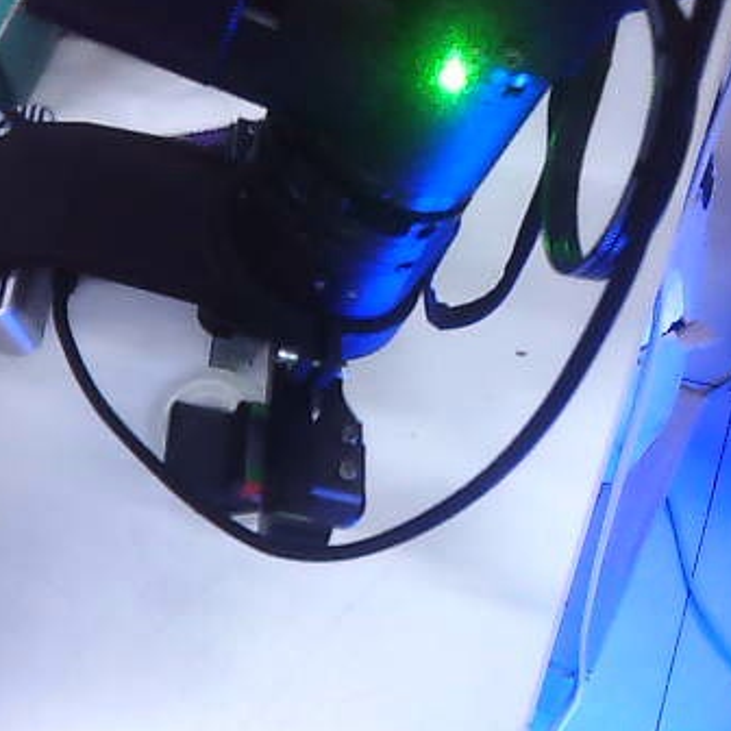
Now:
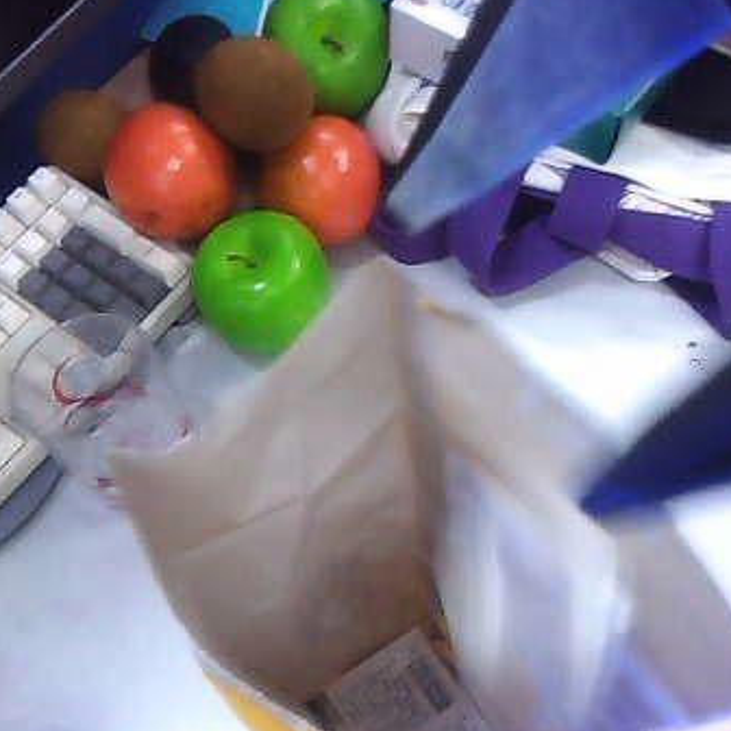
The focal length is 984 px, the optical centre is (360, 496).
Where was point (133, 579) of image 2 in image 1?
out of view
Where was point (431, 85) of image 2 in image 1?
out of view
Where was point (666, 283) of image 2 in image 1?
hidden
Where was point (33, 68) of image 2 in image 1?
out of view
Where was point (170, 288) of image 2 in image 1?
out of view
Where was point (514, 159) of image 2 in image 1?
moved
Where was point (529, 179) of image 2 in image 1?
out of view
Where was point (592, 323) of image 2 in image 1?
[100, 339]
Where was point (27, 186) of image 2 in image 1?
out of view
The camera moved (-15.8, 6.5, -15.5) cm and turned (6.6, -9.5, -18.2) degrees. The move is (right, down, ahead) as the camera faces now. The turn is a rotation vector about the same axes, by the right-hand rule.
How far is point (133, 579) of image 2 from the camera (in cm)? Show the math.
In image 1: out of view, so can't triangulate
Depth: about 55.8 cm
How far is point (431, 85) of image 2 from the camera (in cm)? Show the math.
In image 1: out of view, so can't triangulate
Depth: about 58.3 cm
